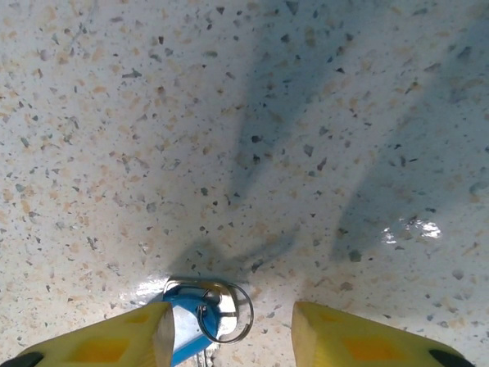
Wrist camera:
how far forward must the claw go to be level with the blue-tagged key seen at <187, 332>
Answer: 0.7cm.
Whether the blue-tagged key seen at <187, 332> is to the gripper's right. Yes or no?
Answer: No.
